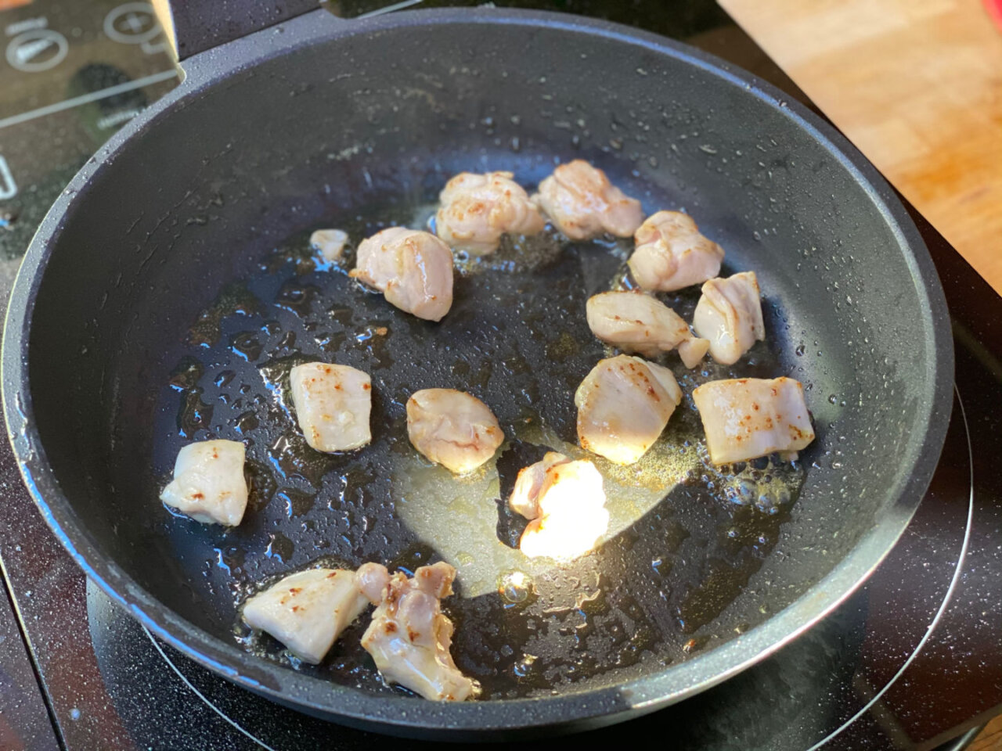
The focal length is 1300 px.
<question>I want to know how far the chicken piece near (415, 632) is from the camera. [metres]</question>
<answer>0.378 metres</answer>
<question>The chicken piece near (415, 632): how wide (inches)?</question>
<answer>1.0 inches</answer>
